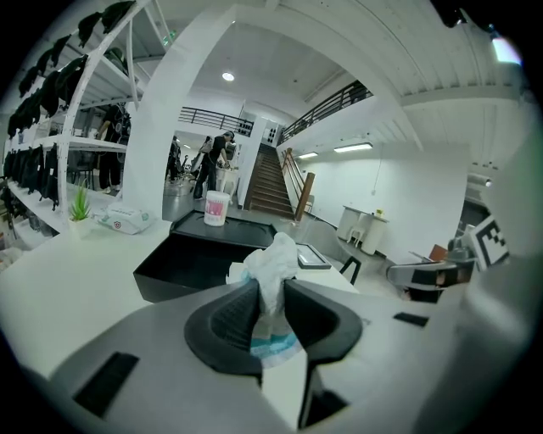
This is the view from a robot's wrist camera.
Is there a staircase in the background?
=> Yes, there is a staircase with a railing in the background.
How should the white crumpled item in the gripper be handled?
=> Hold it with a gentle but steady grip, since it looks soft and could slip or tear.
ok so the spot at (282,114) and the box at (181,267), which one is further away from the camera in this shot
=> spot at (282,114)
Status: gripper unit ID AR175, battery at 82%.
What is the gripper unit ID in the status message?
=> The gripper unit ID is AR175.
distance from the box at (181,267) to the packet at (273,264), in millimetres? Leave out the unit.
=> 217
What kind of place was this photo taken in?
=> It was taken indoors, in a large white room with a high ceiling and an upper level.
